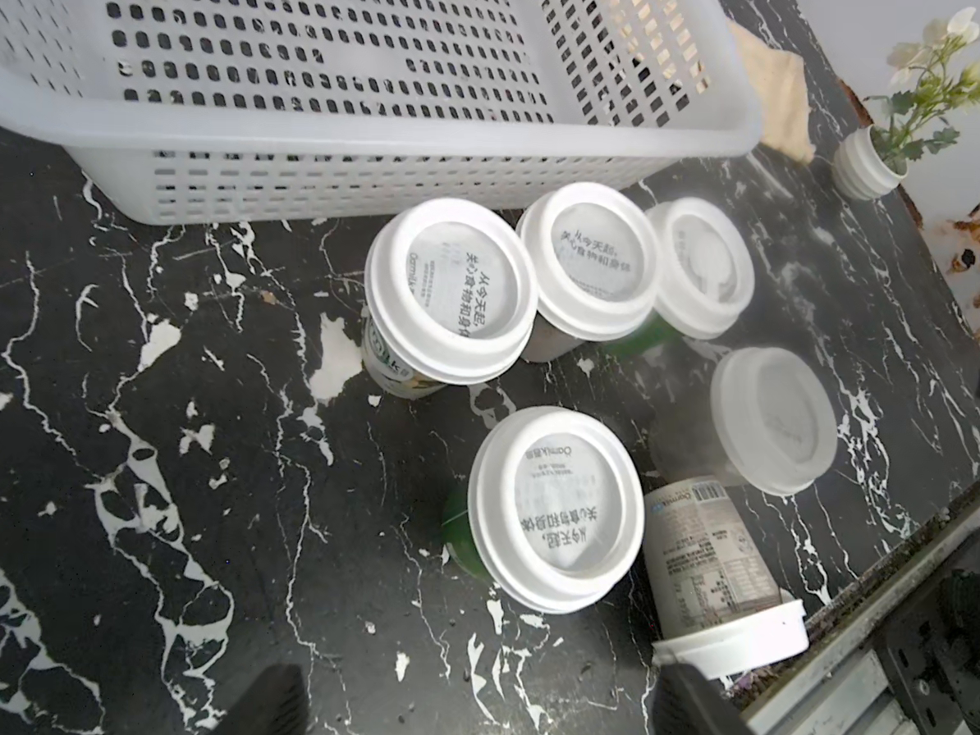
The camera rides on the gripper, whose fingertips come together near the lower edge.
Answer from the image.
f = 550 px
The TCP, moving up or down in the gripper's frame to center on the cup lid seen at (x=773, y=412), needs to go 5 cm down.
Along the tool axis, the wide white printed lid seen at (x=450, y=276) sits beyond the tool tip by 15 cm.
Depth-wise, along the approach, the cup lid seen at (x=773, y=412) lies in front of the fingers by 18 cm.
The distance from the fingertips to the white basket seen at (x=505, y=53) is 38 cm.
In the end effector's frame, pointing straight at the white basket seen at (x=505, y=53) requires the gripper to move up.
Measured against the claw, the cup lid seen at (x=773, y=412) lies right.
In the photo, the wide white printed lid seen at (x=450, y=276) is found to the left of the gripper.
